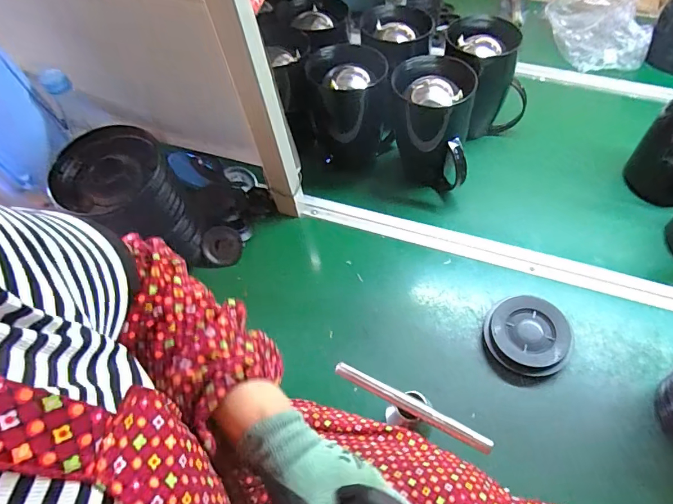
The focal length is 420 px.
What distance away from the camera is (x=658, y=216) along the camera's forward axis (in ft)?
2.206

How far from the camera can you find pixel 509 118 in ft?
2.646

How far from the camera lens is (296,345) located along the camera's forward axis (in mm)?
607

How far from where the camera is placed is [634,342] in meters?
0.540

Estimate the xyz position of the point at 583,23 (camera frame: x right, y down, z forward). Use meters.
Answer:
(0.627, -0.574, 1.019)

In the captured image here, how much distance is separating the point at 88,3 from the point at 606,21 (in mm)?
1063

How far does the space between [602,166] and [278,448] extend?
785 millimetres

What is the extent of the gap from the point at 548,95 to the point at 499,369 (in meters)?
0.680

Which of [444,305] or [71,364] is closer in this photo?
[71,364]

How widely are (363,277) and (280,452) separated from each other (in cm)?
38.6

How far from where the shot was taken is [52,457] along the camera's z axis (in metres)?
0.209

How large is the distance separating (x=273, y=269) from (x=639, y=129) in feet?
2.491

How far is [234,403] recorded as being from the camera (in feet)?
1.097

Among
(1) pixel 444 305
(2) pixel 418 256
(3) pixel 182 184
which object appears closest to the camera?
(1) pixel 444 305

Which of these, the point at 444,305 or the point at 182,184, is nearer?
the point at 444,305

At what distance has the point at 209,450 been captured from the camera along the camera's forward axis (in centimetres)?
32.2

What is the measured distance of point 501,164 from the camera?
773mm

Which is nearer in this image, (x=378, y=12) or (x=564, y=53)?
(x=378, y=12)

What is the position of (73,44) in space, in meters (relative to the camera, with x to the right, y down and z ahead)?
(-0.368, -0.293, 0.683)

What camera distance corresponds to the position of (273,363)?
1.289ft

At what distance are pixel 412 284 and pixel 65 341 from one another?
0.476 m

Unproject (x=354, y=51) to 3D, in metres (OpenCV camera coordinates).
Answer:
(0.036, -0.333, 0.729)

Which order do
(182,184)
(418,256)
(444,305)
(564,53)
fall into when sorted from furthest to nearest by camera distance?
(564,53), (182,184), (418,256), (444,305)
